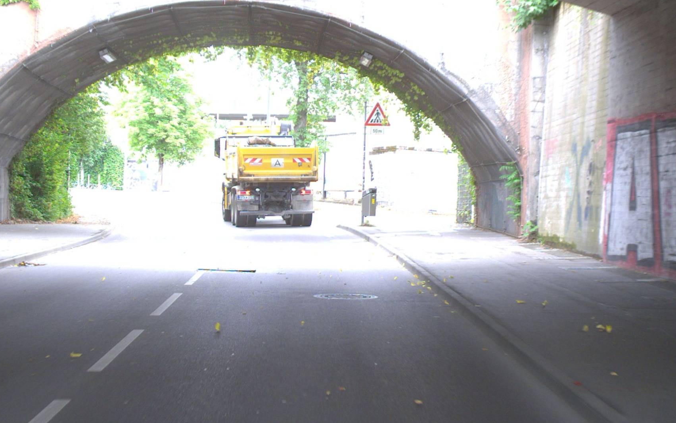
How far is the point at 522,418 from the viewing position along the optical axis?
29.5 ft

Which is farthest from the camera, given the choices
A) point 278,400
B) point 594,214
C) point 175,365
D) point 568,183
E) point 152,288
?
point 568,183

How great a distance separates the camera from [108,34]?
33008mm

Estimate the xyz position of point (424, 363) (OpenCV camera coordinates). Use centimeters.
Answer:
(74, 130, 1178)

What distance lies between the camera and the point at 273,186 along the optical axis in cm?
4288

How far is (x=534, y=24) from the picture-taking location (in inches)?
1231

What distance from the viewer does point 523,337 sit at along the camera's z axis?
12814mm

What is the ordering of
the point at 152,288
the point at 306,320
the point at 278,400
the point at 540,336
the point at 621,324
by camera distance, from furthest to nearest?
the point at 152,288 > the point at 306,320 > the point at 621,324 > the point at 540,336 > the point at 278,400

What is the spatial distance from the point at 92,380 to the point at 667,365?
15.0ft

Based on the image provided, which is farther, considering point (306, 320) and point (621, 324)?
point (306, 320)

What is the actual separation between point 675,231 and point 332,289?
5.12 meters

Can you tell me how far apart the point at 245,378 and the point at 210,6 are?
22983 mm

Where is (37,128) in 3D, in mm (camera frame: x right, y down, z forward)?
(-8573, -2355, 38606)

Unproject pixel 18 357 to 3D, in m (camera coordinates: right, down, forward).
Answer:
(-2.79, 1.26, 11.86)

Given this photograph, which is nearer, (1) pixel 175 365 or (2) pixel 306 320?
(1) pixel 175 365

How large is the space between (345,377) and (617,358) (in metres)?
2.26

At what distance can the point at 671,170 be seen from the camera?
2035 cm

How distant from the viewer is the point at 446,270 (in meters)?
22.5

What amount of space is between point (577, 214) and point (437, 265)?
5.68 meters

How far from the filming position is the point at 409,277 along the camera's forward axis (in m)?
22.2

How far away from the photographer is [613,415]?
859 cm

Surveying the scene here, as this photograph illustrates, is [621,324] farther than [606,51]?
No

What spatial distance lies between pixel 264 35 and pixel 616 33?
14.1 m
